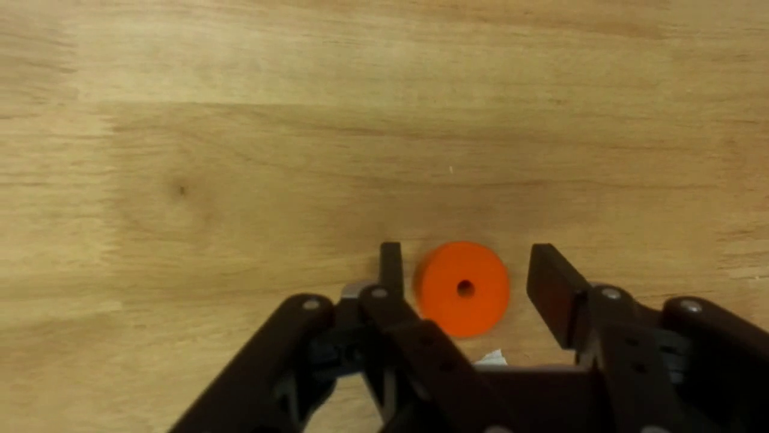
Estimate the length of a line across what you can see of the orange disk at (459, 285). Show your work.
True size ≈ 3.8 cm
Opposite edges: (422, 259), (503, 316)
Size in pixels = √((503 - 422)² + (316 - 259)²) = 99 px
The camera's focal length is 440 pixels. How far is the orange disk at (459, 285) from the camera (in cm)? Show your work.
Distance = focal length · true size / size in pixels = 440 · 3.8 / 99 = 16.9 cm
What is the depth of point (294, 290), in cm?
16.9
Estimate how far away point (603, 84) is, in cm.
19.2
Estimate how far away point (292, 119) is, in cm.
17.0
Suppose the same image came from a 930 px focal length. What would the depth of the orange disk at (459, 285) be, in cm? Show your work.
Distance = focal length · true size / size in pixels = 930 · 3.8 / 99 = 35.7 cm
